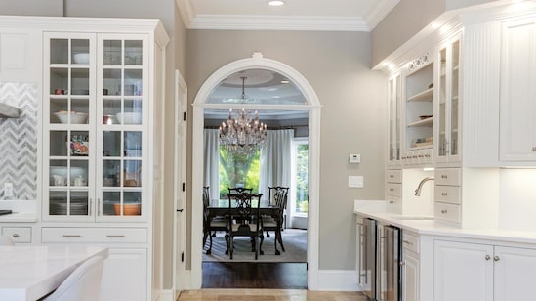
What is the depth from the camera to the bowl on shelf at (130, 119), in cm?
341.6
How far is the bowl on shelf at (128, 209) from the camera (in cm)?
340.2
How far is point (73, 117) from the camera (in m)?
3.393
